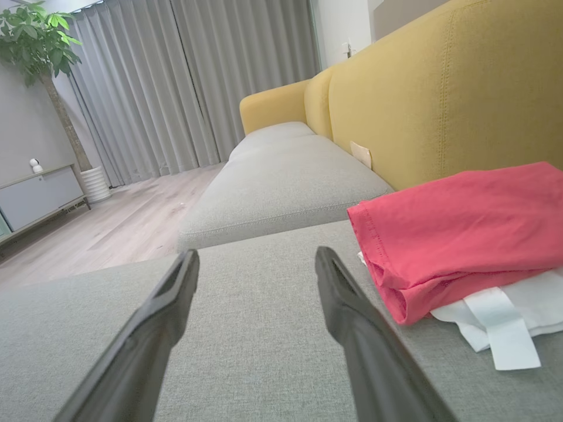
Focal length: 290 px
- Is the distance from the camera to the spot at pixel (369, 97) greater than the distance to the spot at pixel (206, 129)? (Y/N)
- N
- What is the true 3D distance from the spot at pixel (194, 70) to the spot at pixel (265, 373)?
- roughly 3.904m
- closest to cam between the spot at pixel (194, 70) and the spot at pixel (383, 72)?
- the spot at pixel (383, 72)
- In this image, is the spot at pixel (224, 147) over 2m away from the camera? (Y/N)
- Y
